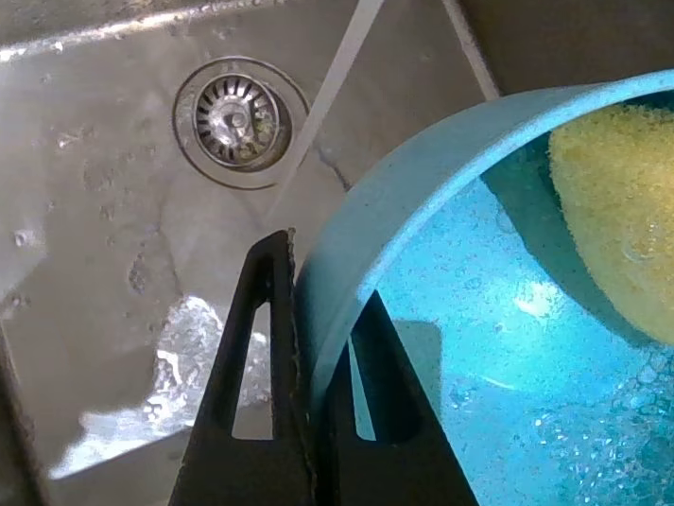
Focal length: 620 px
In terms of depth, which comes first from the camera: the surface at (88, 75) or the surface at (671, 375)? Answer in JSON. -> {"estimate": "surface at (671, 375)"}
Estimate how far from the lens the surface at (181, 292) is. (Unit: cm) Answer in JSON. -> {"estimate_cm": 45.1}
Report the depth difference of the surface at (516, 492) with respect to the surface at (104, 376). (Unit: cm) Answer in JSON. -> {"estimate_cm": -25.6}
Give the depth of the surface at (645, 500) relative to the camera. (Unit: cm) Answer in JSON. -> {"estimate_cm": 15.9}
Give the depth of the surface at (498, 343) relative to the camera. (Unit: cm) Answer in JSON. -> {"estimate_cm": 16.2}
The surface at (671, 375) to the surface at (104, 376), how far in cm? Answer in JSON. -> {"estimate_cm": 35.3}
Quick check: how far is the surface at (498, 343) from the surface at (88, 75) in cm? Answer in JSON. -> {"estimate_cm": 41.7}
